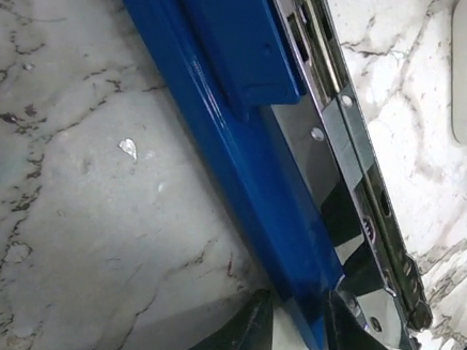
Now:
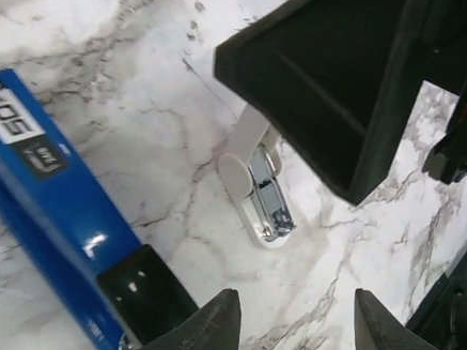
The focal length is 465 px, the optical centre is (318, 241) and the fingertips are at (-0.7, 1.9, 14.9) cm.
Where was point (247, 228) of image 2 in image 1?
[453, 108]
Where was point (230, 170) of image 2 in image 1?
out of view
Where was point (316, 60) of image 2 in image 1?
out of view
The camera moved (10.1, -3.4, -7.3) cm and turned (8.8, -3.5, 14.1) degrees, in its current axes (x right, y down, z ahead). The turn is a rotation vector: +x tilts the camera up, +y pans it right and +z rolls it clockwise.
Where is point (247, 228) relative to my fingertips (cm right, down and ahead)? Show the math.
Same point in image 1: (453, 108)
Lens distortion: small
With the camera's turn undone = (453, 108) rotated by (-8.8, 3.5, -14.1) degrees = (451, 149)
Shift in x = 451 - 247 = 204 px
Pixels from centre = 451 - 318 = 133 px
Depth = (focal length * move right - pixels from centre * move ahead) / shift = (465 * 10.1 - 133 * (-7.3)) / 204 = (4696.5 - (-970.9)) / 204 = 5667.4 / 204 = 27.8 cm
Right of the camera = (x - centre x) * depth / focal length = (247 - 318) * 27.8 / 465 = -4.2 cm
Down from the camera = (y - centre y) * depth / focal length = (228 - 241) * 27.8 / 465 = -0.8 cm
From the fingertips = (right, down, depth) - fingertips = (-4.2, -0.8, 27.8) - (-0.7, 1.9, 14.9) = (-3.5, -2.7, 12.9) cm
Between the fingers? no
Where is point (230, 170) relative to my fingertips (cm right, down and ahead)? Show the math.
Same point in image 1: out of view, so can't triangulate
Depth by eye ~ 25.6 cm
Right of the camera = (x - centre x) * depth / focal length = (230 - 318) * 25.6 / 465 = -4.8 cm
Down from the camera = (y - centre y) * depth / focal length = (170 - 241) * 25.6 / 465 = -3.9 cm
From the fingertips = (right, down, depth) - fingertips = (-4.8, -3.9, 25.6) - (-0.7, 1.9, 14.9) = (-4.1, -5.8, 10.7) cm
Between the fingers? no
